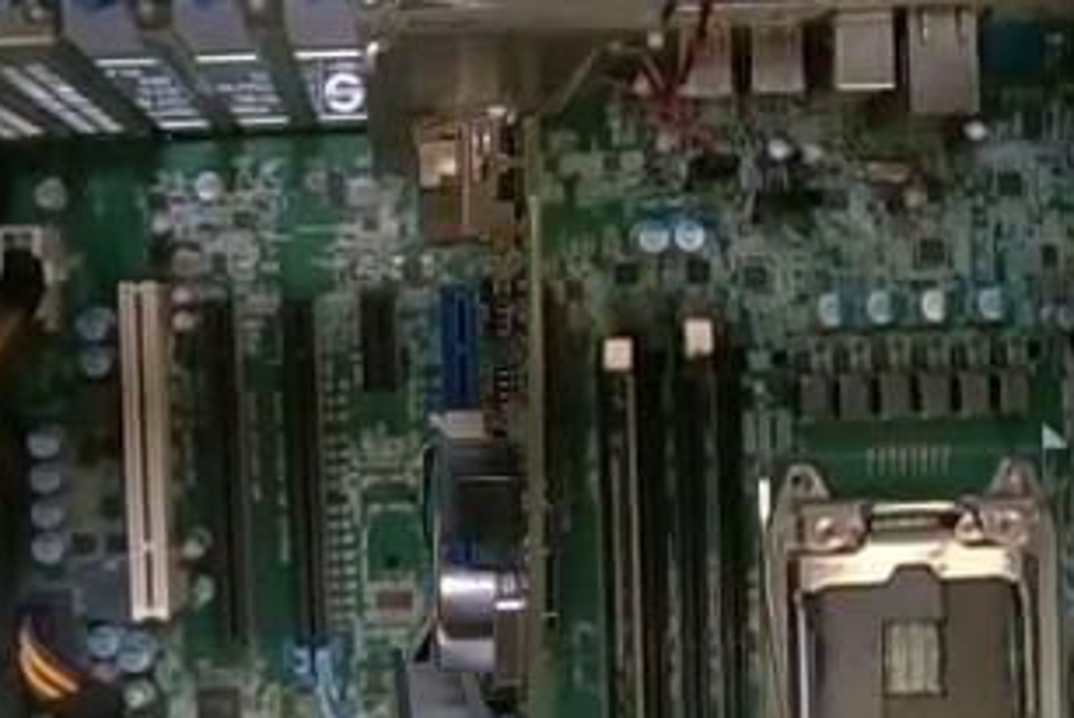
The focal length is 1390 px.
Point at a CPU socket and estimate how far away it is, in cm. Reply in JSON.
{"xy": [914, 611], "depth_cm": 35.6}
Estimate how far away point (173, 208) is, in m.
0.360
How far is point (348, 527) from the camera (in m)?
0.363
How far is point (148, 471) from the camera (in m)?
0.351
